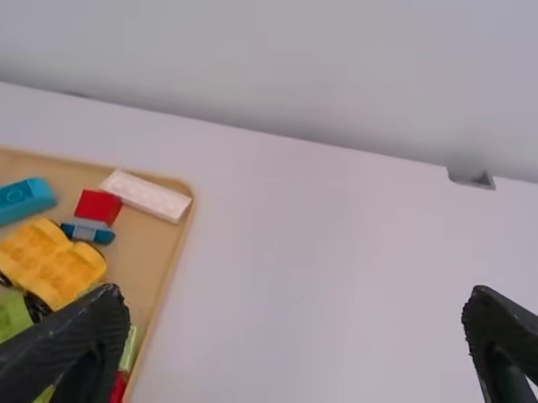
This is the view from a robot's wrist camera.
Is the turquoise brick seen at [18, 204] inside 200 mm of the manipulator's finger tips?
no
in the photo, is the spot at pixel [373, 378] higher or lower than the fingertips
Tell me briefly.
In the photo, the spot at pixel [373, 378] appears lower than the fingertips.
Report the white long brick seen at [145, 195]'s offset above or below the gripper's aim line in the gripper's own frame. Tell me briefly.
Move 142 mm down.
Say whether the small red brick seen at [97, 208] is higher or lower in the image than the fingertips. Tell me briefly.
In the image, the small red brick seen at [97, 208] appears higher than the fingertips.
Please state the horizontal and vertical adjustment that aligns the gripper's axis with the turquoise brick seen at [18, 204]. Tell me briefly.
Shift 268 mm to the left and 128 mm down.
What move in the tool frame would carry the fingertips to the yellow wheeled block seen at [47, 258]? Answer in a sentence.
You'd move 217 mm to the left, 153 mm down and 204 mm forward.
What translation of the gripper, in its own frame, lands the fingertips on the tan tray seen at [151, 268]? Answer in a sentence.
The gripper should go 137 mm to the left, 182 mm down and 226 mm forward.
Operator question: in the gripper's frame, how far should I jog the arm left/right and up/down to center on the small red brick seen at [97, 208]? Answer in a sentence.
It's 194 mm to the left and 136 mm down in the gripper's frame.
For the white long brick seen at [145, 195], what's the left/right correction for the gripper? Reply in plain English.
For the white long brick seen at [145, 195]: 159 mm to the left.
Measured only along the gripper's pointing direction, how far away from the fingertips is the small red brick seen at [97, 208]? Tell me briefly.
Roughly 260 mm ahead of the tips.
